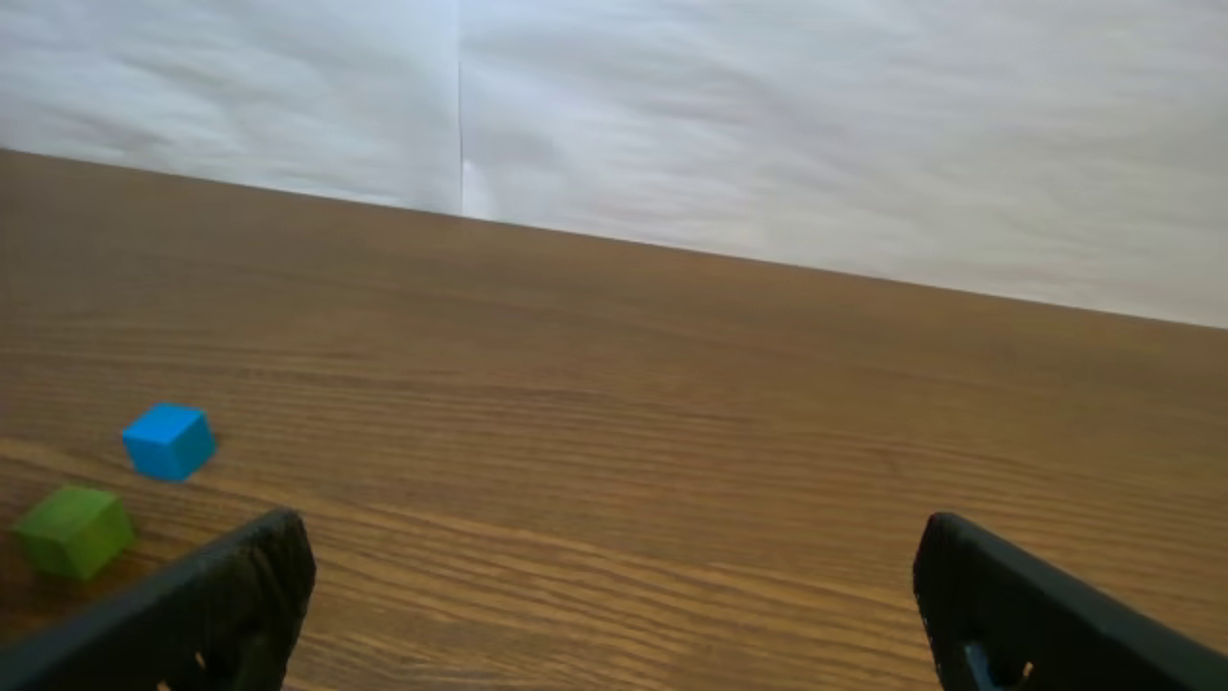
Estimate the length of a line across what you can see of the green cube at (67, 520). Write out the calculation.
Real span ~ 3.9 cm
Edge pixels: (48, 495), (102, 567)
Apparent span = sqrt((102 - 48)**2 + (567 - 495)**2) = 90 px
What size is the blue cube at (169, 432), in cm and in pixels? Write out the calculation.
Real span ~ 4.0 cm
Edge pixels: (169, 404), (169, 480)
Apparent span = 480 - 404 = 76 px
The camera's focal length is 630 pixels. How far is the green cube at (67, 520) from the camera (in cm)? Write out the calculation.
Depth = focal length * real span / apparent span = 630 * 3.9 / 90 = 27.3 cm
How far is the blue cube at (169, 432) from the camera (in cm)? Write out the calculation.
Depth = focal length * real span / apparent span = 630 * 4.0 / 76 = 33.2 cm
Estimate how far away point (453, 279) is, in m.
0.532
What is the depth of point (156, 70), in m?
0.613
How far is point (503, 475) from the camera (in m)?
0.349
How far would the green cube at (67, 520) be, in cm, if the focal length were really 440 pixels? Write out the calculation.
Depth = focal length * real span / apparent span = 440 * 3.9 / 90 = 19.1 cm
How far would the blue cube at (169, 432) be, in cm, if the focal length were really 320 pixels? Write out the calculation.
Depth = focal length * real span / apparent span = 320 * 4.0 / 76 = 16.8 cm
